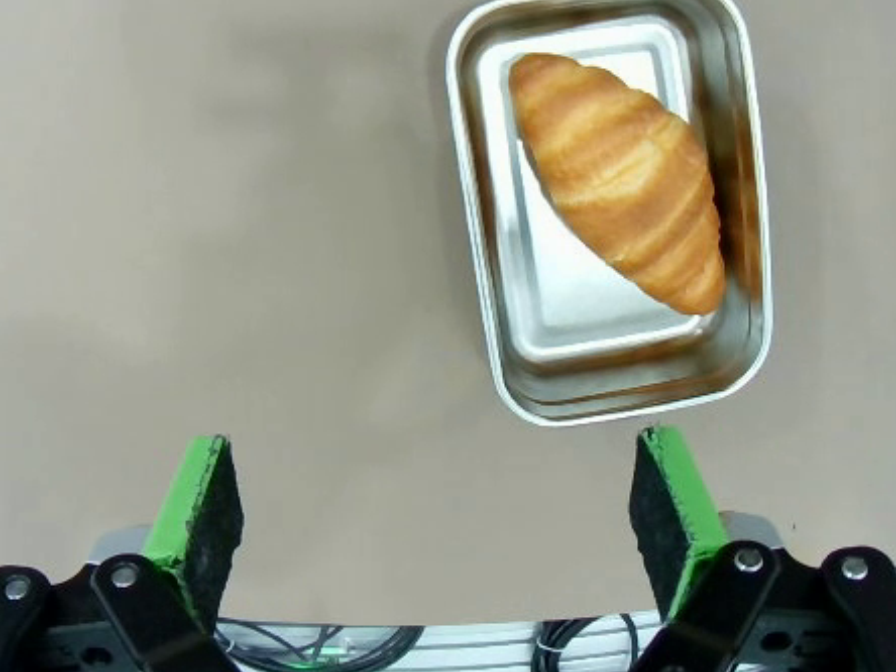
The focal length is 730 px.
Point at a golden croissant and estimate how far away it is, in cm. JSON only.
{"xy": [620, 166], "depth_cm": 29.3}
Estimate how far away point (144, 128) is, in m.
0.350
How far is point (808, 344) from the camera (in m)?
0.356
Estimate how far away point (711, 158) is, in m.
0.324
